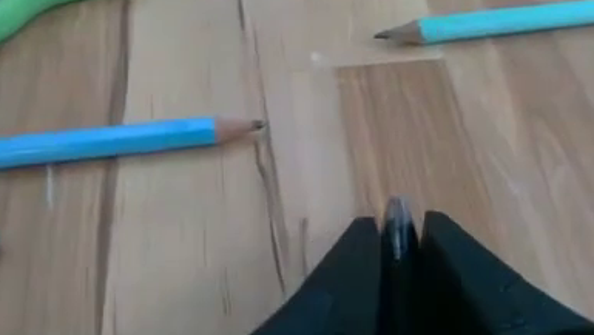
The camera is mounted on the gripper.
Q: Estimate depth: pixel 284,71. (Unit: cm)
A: It's roughly 12.6 cm from the lens.
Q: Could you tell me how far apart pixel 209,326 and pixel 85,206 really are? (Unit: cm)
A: roughly 3.8 cm
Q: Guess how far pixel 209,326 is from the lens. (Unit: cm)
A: I'd estimate 10.0 cm.
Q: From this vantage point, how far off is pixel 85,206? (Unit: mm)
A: That's 113 mm.
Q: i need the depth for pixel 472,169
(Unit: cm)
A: It's roughly 11.1 cm from the lens.
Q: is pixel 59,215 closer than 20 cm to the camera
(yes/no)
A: Yes.
